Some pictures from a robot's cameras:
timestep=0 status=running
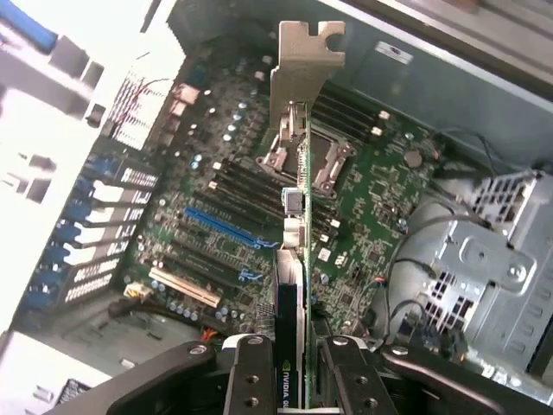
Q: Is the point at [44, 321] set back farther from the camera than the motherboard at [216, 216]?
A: No
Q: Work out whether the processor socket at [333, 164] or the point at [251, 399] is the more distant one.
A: The processor socket at [333, 164] sits farther back.
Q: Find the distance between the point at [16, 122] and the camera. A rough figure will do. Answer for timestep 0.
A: Roughly 0.41 m.
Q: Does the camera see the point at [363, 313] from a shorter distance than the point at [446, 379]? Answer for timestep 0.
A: No
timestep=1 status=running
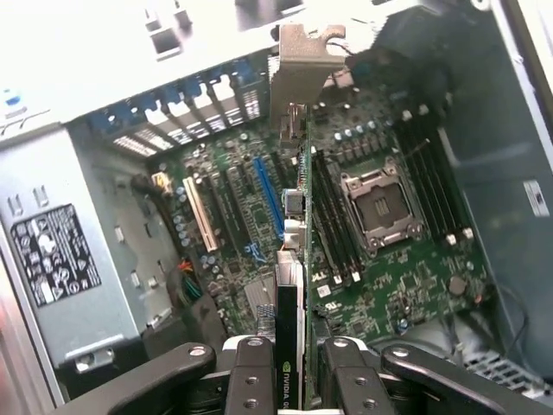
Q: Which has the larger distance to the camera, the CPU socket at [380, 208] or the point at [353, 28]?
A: The CPU socket at [380, 208], I'd say.
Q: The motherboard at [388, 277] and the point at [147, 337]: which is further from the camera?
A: The motherboard at [388, 277] is deeper.
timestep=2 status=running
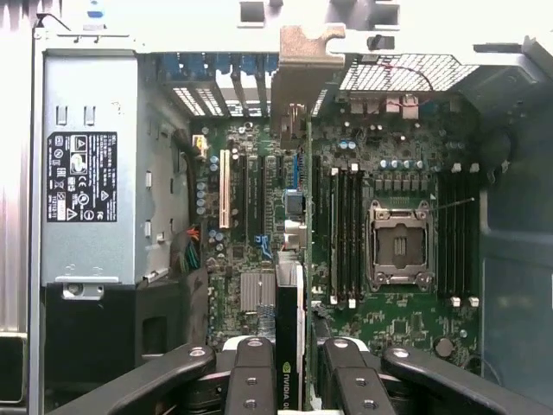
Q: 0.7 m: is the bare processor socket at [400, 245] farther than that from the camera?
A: No
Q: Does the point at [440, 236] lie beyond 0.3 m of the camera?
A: Yes
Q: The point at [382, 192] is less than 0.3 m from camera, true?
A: No
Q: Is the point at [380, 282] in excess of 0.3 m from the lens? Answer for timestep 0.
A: Yes
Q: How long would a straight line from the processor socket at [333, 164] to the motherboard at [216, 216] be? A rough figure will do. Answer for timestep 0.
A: Roughly 0.15 m in a straight line.
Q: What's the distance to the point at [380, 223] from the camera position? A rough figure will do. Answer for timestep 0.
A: I'd estimate 0.40 m.
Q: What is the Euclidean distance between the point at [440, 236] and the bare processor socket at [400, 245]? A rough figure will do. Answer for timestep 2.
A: Somewhere around 0.05 m.
